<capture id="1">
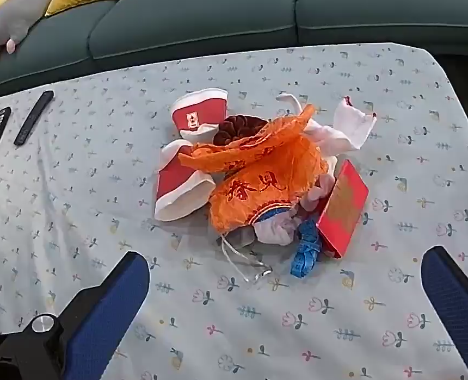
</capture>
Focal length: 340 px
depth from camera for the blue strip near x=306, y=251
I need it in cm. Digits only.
32.4
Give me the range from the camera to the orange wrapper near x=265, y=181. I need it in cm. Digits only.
34.6
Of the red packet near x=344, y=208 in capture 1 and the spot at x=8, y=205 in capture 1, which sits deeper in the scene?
spot at x=8, y=205 in capture 1
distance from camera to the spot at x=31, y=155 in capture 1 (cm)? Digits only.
55.8
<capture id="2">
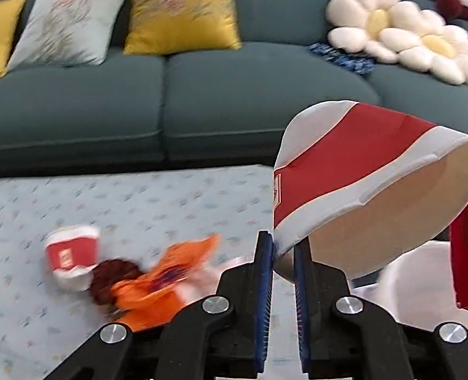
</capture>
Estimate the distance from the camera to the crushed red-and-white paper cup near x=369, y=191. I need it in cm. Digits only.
10.4
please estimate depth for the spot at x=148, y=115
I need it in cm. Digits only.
91.7
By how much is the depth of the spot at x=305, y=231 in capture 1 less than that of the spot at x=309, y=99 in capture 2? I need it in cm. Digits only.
63.9
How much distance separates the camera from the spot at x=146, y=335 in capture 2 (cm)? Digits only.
7.9
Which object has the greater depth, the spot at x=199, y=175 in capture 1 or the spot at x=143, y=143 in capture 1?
spot at x=143, y=143 in capture 1
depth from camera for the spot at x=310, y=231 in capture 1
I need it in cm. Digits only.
33.1
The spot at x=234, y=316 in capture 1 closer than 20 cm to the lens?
Nope
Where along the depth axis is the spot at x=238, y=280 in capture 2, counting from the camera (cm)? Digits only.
9.7
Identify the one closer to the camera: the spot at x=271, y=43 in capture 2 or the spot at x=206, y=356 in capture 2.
spot at x=206, y=356 in capture 2
